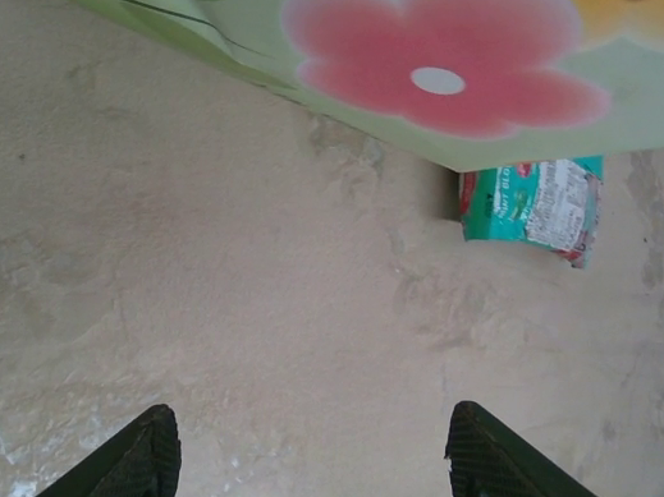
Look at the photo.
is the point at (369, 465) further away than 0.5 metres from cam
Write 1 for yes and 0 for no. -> 0
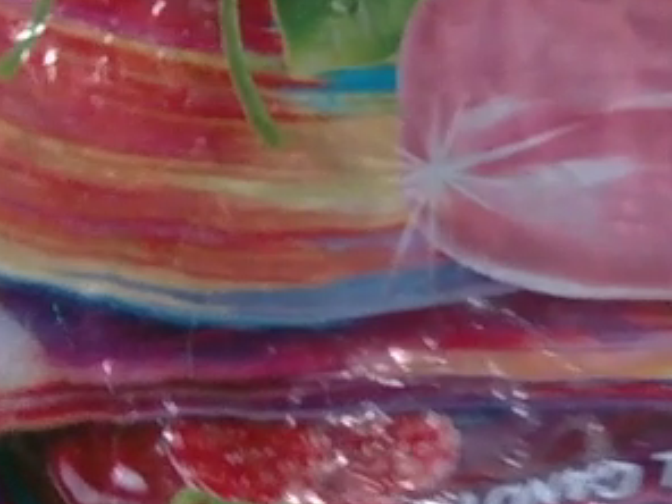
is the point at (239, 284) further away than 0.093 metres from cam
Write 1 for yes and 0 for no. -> 0
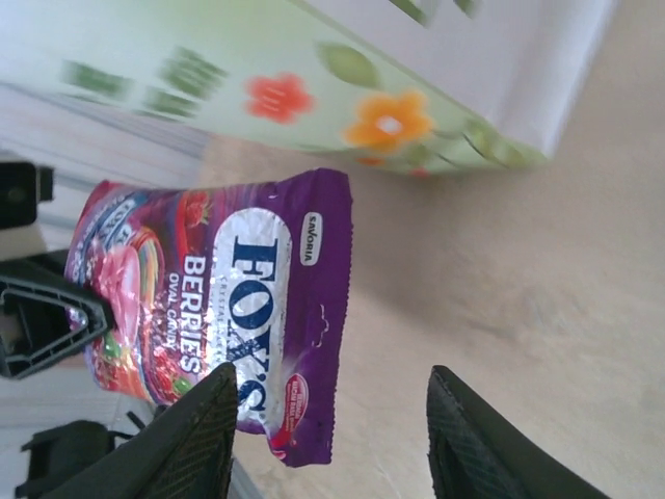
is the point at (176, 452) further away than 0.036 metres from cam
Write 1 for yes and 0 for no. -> 1
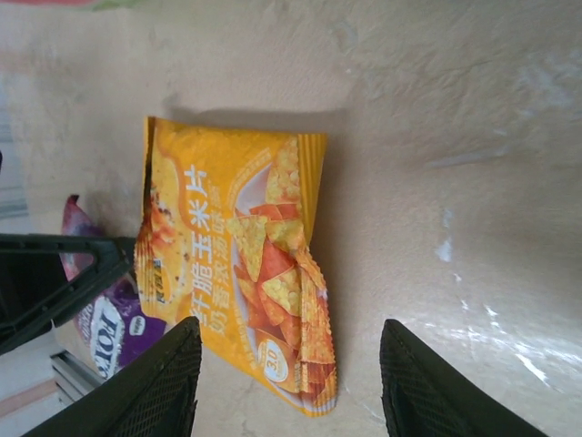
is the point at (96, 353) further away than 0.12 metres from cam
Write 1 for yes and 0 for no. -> 1
